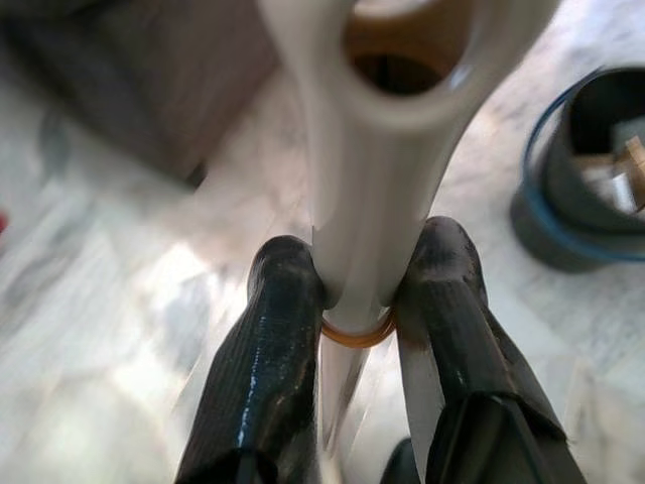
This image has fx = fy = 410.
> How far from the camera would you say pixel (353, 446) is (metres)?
From the viewpoint of this photo, pixel (353, 446) is 0.676m away.
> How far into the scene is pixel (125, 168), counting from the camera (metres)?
The depth of pixel (125, 168) is 0.891m.
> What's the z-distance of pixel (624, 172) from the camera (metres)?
The distance between the camera and pixel (624, 172) comes out to 0.659m.
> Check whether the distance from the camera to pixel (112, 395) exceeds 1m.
nope
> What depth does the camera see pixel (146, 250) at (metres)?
The estimated depth of pixel (146, 250) from the camera is 0.831m.
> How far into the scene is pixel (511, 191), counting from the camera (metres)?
The camera is separated from pixel (511, 191) by 0.854m.
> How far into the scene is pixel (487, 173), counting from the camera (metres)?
The distance between the lens and pixel (487, 173) is 0.868m.
